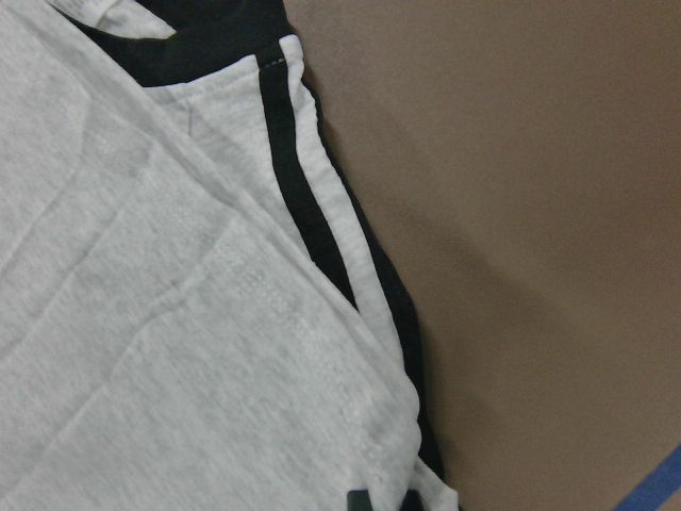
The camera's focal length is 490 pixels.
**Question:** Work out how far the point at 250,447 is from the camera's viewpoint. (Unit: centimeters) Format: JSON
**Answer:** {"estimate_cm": 18.3}

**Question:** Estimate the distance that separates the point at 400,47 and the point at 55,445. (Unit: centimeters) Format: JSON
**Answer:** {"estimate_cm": 21.1}

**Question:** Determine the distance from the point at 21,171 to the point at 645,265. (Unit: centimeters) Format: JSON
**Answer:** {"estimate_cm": 24.9}

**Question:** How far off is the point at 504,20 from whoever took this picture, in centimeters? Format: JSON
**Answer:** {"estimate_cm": 18.6}

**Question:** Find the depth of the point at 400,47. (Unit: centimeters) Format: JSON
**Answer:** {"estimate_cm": 19.0}

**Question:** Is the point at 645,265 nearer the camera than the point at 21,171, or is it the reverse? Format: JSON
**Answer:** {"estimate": "point at 645,265"}

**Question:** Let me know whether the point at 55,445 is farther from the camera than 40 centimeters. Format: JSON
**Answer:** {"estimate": false}

